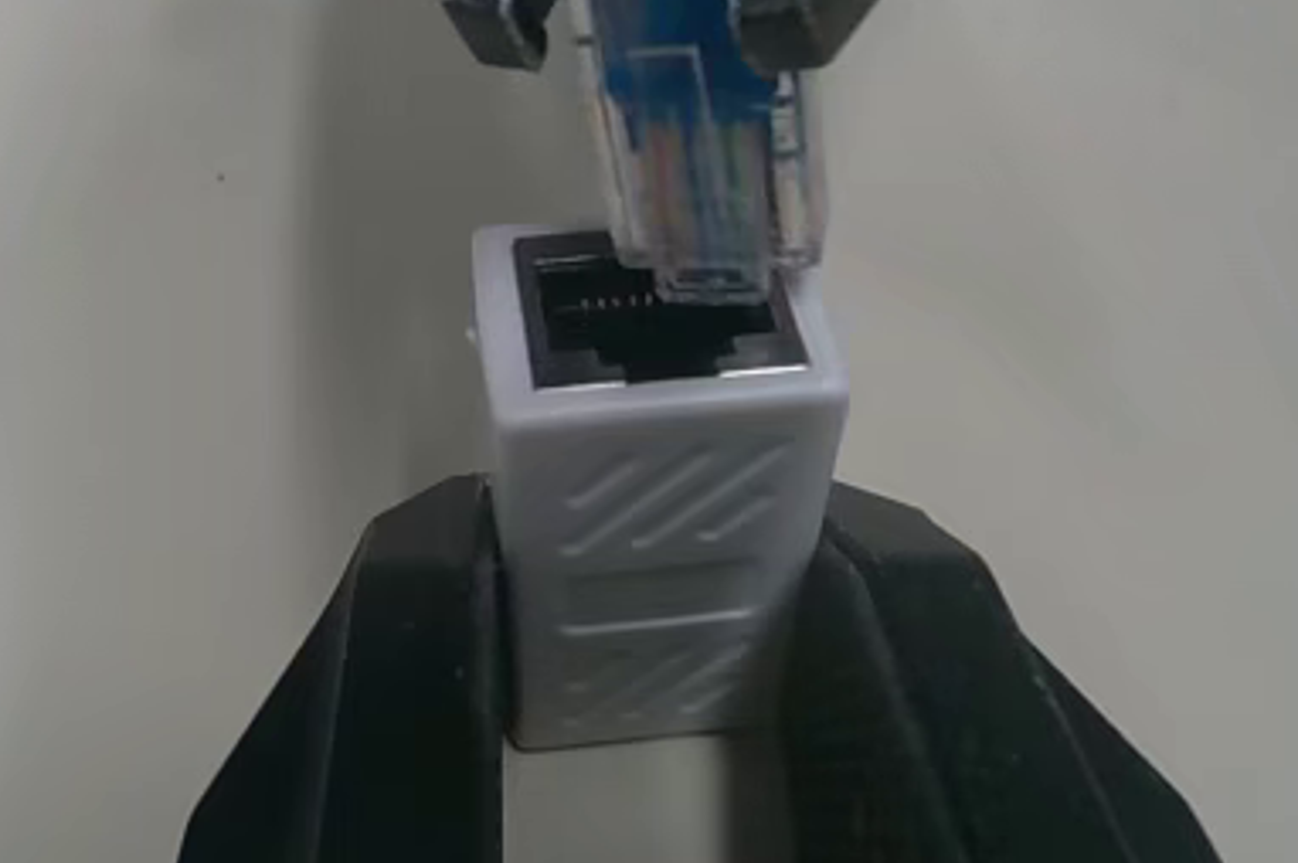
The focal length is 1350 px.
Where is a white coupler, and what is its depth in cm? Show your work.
Position in the image: (654, 484)
Endpoints: (494, 492), (833, 463)
Span in pixels = √((833 − 494)² + (492 − 463)²) = 340 px
Actual span ≈ 2.0 cm
Distance = focal length × actual span / span in pixels = 1350 × 2.0 / 340 = 7.9 cm
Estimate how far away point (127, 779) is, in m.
0.10
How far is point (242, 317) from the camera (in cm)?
12.8
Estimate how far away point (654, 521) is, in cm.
8.0
